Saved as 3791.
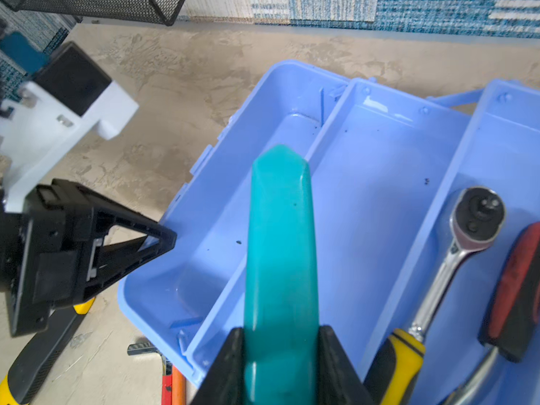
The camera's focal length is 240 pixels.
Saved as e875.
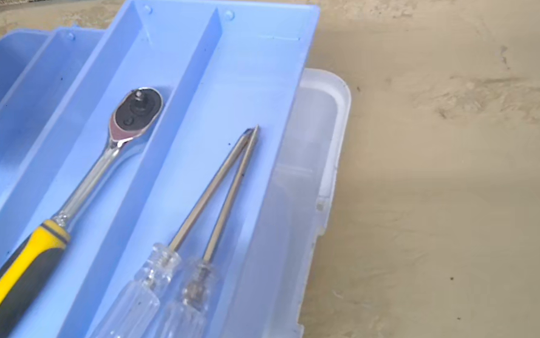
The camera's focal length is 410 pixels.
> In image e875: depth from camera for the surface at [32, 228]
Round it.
19 centimetres
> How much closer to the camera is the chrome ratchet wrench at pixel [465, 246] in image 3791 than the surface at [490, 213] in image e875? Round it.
18 centimetres
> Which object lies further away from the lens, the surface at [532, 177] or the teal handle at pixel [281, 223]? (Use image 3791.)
The surface at [532, 177]
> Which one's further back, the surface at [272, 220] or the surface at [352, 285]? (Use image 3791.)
The surface at [352, 285]
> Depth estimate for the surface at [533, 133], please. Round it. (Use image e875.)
33 centimetres
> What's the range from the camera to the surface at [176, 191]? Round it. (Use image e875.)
20 centimetres
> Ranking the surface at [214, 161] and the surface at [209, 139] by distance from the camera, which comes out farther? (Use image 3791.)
The surface at [209, 139]
